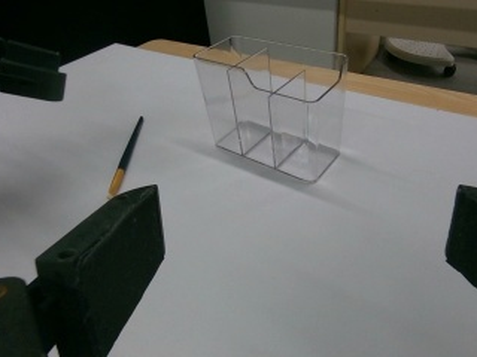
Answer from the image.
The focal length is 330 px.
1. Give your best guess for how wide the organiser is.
Width-wise, the organiser comes in at 5.3 in.
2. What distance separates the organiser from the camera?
From the lens, the organiser is about 10.1 in away.
